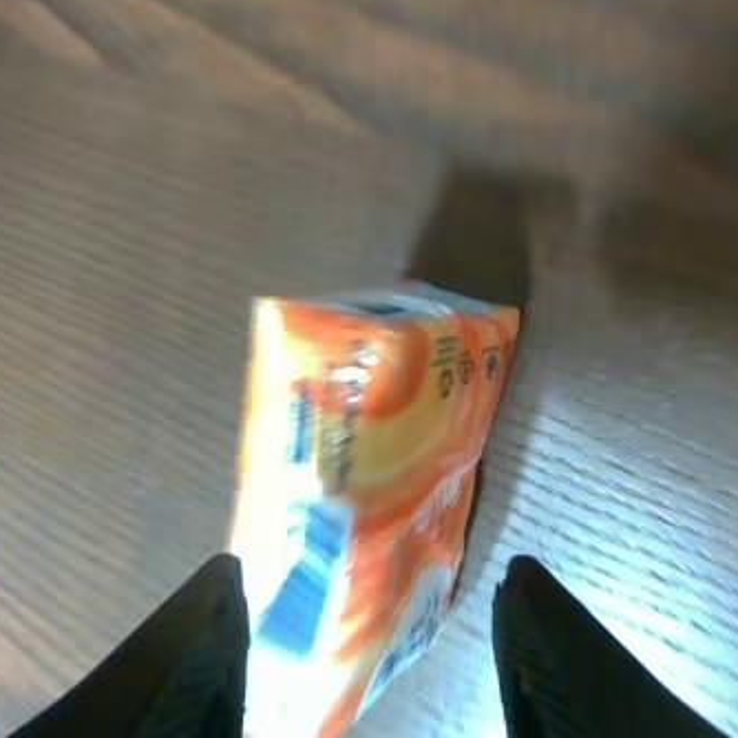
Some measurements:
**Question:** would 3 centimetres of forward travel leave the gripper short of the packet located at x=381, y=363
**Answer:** No

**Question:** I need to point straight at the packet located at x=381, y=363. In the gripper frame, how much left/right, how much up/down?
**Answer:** Right 0.3 centimetres, up 2.5 centimetres

